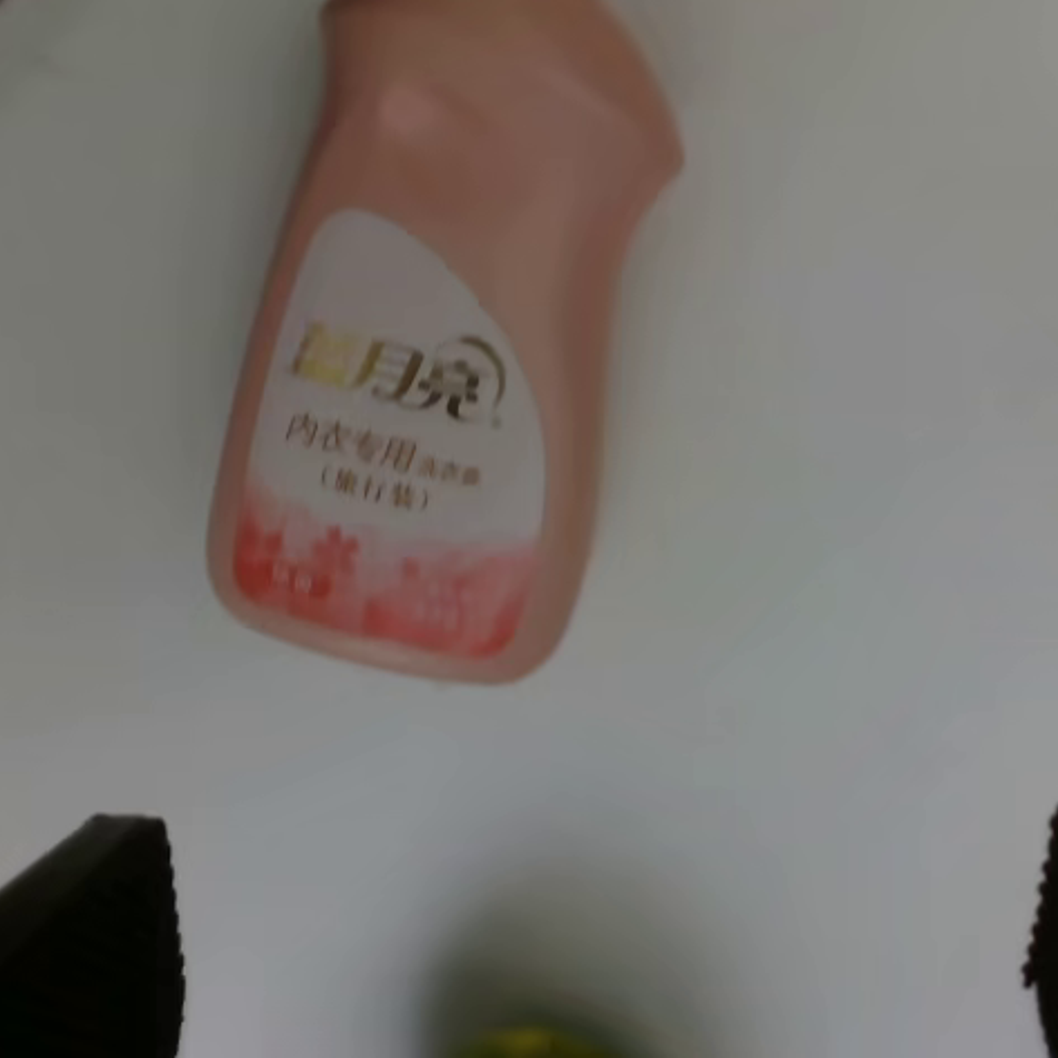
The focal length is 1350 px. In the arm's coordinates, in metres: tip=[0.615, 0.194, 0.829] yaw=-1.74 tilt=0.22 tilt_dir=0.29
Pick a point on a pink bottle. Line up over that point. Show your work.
Pink bottle: at (403, 508)
Going straight down, the gripper lands at: (637, 618)
Error right in the image ≈ -0.029 m
Error up in the image ≈ 0.022 m
Image right, in the arm's axes = (cos(yaw), sin(yaw)) = (cos(-1.74), sin(-1.74)) = (-0.168, -0.986)
Image up, in the arm's axes = (-sin(yaw), cos(yaw)) = (0.986, -0.168)
Move = error right × image right + error up × image up = -0.029 × (-0.168, -0.986) + 0.022 × (0.986, -0.168) = (0.027, 0.025) m
Target = tip + move = (0.615, 0.194) + (0.027, 0.025) = (0.642, 0.219) m
Distance to move = √(0.027² + 0.025²) = 0.037 m
Lined up to begin with (within 0.02 m)? 0.037 ≥ 0.02, so no
